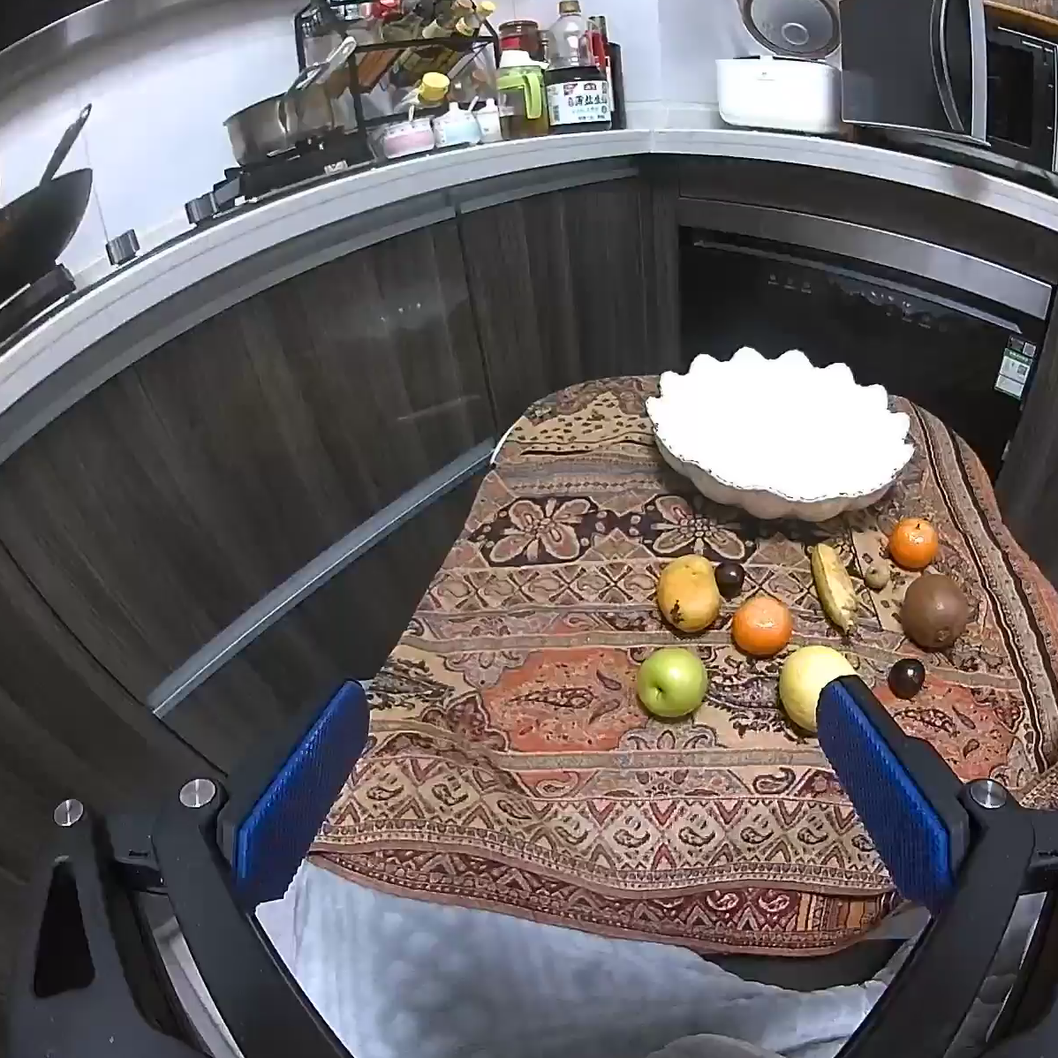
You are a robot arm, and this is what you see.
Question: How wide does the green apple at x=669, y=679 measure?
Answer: 4.8 cm.

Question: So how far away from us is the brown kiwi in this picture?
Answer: 35.7 cm.

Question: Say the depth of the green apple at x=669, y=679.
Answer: 34.4 cm.

